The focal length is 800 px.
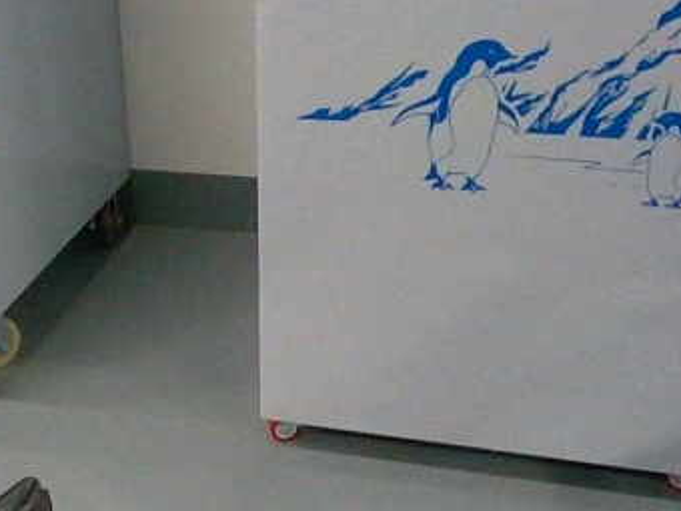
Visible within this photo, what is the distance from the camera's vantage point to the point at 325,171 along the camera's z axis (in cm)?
69.7

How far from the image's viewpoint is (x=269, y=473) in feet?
2.775

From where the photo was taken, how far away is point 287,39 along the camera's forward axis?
0.658 m

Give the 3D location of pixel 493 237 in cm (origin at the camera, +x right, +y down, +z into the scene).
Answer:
(13.0, -1.4, 70.0)

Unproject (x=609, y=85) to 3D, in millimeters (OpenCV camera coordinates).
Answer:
(204, -128, 638)

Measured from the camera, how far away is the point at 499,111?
658 millimetres

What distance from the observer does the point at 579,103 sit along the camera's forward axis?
0.646m

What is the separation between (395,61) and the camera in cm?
65.5

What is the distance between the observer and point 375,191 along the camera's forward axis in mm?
701

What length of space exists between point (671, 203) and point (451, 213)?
175 mm

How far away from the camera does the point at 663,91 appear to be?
63.3cm

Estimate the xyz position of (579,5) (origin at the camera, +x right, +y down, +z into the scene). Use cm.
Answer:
(17.5, -18.2, 62.0)

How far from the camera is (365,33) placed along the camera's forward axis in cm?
65.0
